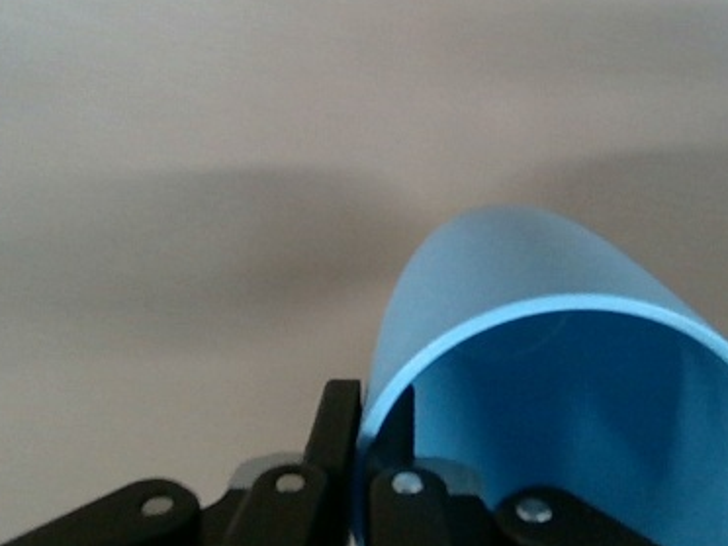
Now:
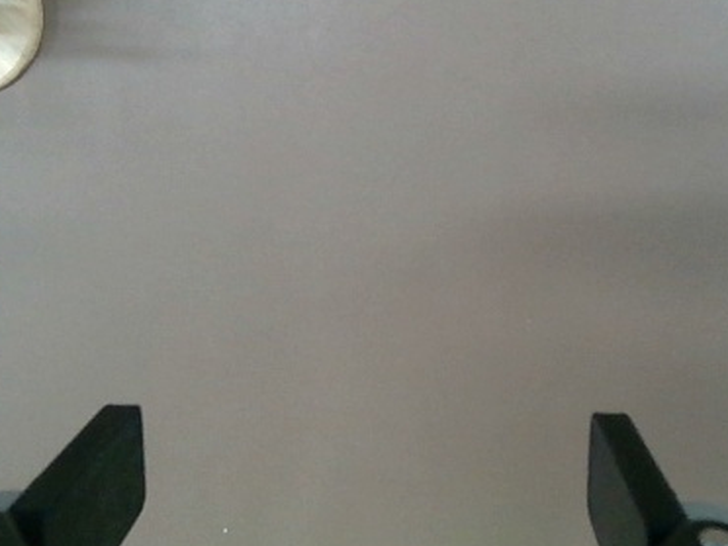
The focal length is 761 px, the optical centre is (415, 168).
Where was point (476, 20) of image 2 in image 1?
[194, 101]
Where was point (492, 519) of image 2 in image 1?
out of view
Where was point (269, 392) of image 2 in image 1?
out of view
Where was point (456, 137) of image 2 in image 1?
[178, 307]
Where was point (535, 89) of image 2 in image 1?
[313, 221]
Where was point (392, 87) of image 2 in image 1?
[49, 222]
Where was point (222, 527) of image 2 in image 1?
out of view
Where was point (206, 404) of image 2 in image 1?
out of view
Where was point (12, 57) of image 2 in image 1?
out of view
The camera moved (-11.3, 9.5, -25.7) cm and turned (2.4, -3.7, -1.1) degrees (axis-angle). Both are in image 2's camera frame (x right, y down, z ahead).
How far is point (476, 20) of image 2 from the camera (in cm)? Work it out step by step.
Same point in image 1: (194, 101)
Lens distortion: small
Without the rotation = (194, 101) rotated by (-2.4, 3.7, 1.1) degrees = (248, 130)
Parallax in x = 248 - 476 = -228 px
Pixels from centre = 248 - 415 = -167 px
Depth = (focal length * move right - pixels from centre * move ahead) / parallax = (761 * (-11.3) - (-167) * (-25.7)) / (-228) = (-8599.3 - 4291.9) / (-228) = -12891.2 / (-228) = 56.5 cm
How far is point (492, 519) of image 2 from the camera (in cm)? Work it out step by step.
Same point in image 1: out of view, so can't triangulate
Estimated depth: about 65.2 cm
